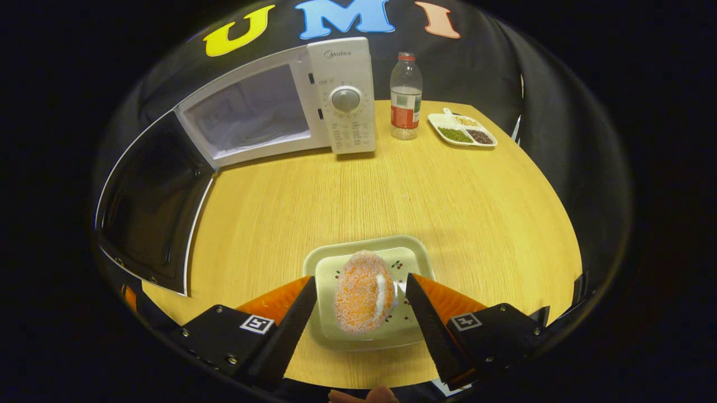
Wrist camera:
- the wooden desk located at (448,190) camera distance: 26.6 centimetres
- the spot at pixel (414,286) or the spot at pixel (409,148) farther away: the spot at pixel (409,148)
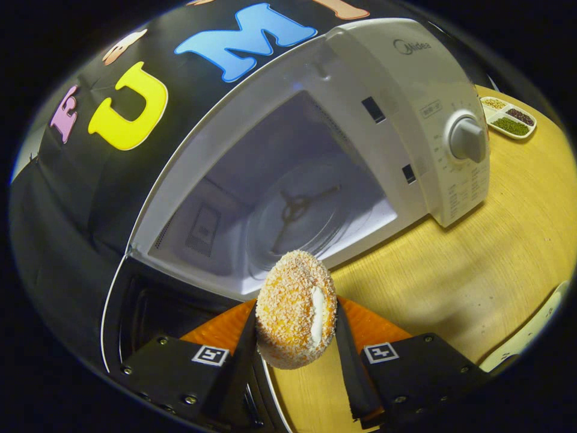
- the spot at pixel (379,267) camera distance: 21.6 centimetres
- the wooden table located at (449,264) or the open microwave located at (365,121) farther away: the wooden table
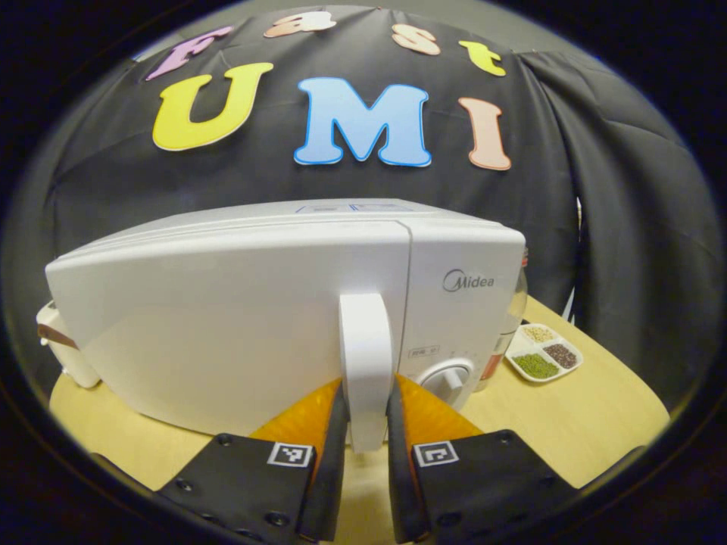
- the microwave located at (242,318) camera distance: 11.2 centimetres
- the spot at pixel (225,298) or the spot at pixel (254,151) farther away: the spot at pixel (254,151)
